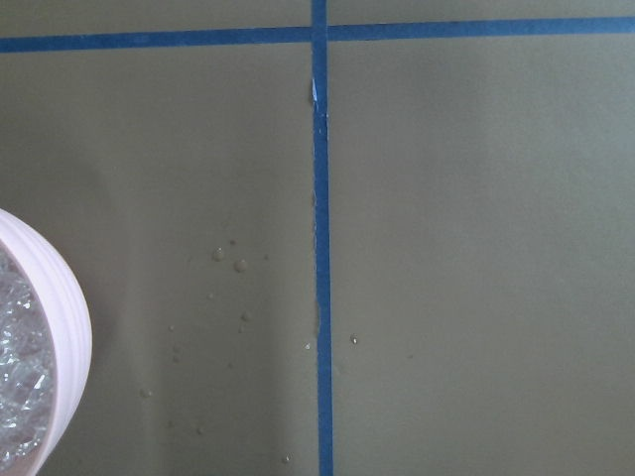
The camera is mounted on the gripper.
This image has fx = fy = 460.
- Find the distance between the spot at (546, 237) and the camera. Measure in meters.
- 0.310 meters
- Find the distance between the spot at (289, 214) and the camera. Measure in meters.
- 0.316 meters
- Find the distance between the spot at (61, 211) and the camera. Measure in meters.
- 0.322 meters
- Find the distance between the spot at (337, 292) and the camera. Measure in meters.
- 0.319 meters
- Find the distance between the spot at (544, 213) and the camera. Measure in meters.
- 0.309 meters
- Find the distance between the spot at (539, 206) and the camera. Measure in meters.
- 0.309 meters
